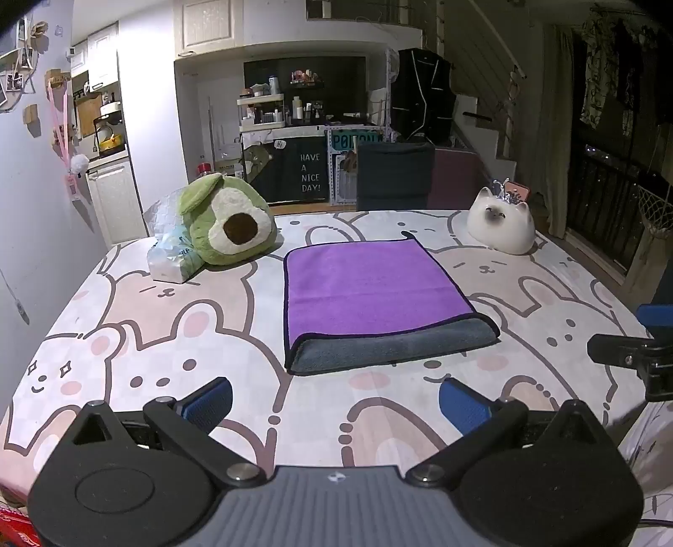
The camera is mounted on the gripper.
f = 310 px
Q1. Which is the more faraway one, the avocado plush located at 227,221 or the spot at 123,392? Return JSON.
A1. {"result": "avocado plush located at 227,221"}

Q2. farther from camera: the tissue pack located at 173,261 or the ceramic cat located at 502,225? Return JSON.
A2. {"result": "ceramic cat"}

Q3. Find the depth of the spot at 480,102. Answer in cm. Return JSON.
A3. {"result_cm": 182.4}

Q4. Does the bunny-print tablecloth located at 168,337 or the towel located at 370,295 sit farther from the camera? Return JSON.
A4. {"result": "towel"}

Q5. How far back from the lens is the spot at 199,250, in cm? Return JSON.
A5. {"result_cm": 54.3}

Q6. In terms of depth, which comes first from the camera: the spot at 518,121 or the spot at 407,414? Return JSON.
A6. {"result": "spot at 407,414"}

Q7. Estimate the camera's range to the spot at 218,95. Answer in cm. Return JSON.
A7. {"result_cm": 195.4}

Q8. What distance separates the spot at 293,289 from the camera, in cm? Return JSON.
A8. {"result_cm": 51.2}

